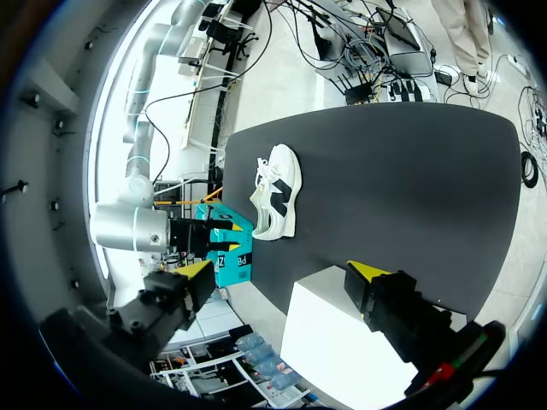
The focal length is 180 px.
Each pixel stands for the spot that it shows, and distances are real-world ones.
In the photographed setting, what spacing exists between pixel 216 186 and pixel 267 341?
109.79 inches

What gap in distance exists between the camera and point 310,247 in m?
0.493

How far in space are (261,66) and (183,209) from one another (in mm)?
2601

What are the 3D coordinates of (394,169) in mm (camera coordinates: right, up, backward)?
(232, 59, -307)

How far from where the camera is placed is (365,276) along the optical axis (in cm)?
7.9

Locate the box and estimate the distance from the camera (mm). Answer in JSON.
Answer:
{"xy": [333, 342], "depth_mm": 249}

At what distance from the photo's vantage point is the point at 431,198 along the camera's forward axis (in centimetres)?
24.7

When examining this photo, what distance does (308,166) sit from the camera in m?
0.497

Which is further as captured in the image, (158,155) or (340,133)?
(158,155)

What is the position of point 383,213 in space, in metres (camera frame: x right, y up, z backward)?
(0.216, -0.029, -0.330)

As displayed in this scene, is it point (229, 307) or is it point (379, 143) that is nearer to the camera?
point (379, 143)

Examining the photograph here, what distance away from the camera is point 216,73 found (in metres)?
2.844

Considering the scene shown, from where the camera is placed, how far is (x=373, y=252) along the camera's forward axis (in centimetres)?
34.3

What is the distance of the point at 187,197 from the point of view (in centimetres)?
315.7

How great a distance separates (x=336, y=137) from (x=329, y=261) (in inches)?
12.67

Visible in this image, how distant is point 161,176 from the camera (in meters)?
2.758

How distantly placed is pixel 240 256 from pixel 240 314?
2829 millimetres

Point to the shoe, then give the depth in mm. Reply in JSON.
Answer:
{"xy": [278, 192], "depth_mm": 498}

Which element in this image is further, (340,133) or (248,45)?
(248,45)
